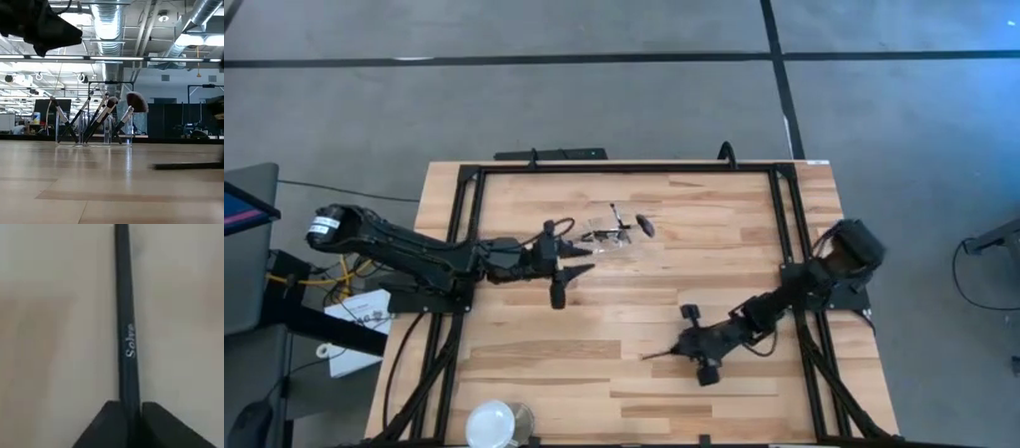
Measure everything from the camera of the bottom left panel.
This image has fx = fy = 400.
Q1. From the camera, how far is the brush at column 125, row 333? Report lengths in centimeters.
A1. Approximately 10.9 centimeters.

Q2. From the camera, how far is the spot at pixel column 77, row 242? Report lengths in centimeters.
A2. Approximately 12.5 centimeters.

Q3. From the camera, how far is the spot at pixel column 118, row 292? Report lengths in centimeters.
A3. Approximately 11.6 centimeters.

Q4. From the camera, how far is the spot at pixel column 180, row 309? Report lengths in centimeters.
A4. Approximately 11.6 centimeters.

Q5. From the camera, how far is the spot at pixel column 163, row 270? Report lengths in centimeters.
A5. Approximately 12.2 centimeters.

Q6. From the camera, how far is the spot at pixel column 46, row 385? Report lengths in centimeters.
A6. Approximately 10.3 centimeters.

